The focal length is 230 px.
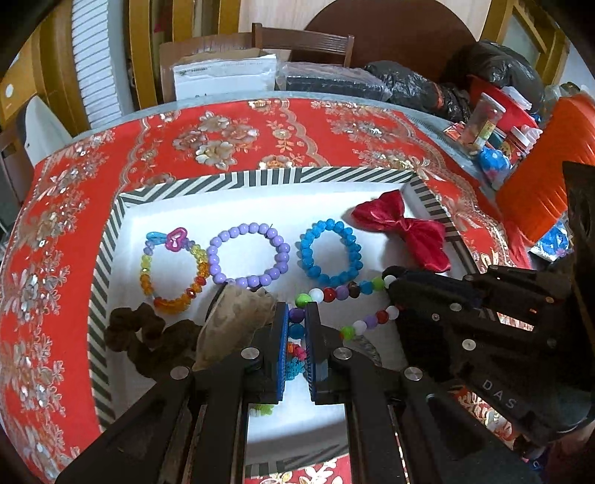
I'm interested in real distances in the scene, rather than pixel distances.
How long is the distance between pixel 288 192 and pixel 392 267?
12.3 centimetres

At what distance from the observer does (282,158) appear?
277mm

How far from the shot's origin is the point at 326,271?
0.630 feet

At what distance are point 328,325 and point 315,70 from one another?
2.139ft

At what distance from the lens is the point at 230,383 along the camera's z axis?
65mm

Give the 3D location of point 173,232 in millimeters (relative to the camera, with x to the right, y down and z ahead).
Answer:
(-108, -15, 178)

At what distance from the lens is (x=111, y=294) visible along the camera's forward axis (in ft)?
0.440

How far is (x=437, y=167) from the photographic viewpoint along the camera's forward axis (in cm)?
34.0

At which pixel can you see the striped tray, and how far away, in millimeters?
[260, 177], 204 millimeters

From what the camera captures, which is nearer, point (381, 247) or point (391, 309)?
point (391, 309)

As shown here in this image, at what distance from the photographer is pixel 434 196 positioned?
0.221 m

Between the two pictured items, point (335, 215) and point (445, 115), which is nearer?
point (335, 215)

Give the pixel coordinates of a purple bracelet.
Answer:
(247, 259)

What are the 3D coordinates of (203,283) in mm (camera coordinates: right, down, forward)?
(-73, 26, 166)

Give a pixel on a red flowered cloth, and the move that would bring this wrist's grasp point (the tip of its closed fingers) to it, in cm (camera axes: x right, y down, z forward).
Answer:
(242, 134), offset (-8.2, -20.4, 16.9)

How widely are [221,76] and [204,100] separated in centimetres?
12.3

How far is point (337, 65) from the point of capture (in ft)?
1.910

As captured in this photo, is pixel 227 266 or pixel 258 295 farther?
pixel 227 266

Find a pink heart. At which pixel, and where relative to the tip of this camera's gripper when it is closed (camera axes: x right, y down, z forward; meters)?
[170, 241], offset (-0.110, -0.042, 0.047)

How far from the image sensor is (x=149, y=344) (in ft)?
0.375

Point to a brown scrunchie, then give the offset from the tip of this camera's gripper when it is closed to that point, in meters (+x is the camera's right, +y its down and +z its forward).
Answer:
(149, 341), offset (-0.094, 0.023, -0.016)

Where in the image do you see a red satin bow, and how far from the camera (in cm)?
(405, 233), 20.3 cm

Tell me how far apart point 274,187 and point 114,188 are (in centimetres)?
21.3
